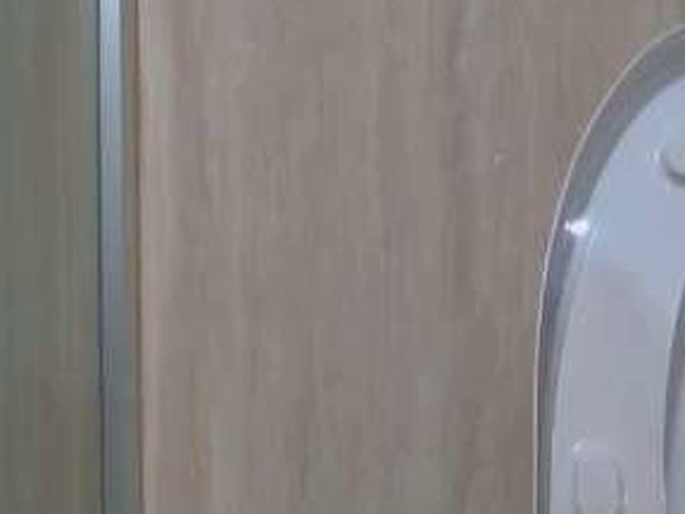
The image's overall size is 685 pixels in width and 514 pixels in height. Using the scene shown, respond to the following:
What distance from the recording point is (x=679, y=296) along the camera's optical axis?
0.547 m

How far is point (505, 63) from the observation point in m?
0.862

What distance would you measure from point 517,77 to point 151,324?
1.514ft

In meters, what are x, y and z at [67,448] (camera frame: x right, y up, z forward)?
(-0.265, -0.140, 0.770)

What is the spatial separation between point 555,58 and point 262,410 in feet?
1.451

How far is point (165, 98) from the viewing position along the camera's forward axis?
89.9 centimetres

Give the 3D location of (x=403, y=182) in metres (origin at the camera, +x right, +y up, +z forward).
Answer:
(0.068, 0.063, 0.870)

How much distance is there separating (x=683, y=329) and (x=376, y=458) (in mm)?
381

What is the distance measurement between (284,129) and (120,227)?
0.193 m

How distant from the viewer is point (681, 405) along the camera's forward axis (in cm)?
56.9

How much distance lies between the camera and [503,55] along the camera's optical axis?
0.862 metres

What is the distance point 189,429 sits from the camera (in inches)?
34.46

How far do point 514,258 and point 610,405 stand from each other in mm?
330

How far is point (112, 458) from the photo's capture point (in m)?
0.820

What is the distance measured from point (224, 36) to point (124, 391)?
1.027 ft

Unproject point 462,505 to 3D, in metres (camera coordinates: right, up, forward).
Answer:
(0.133, -0.207, 0.838)

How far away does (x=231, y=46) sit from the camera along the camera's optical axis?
2.929ft

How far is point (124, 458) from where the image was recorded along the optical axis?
828mm
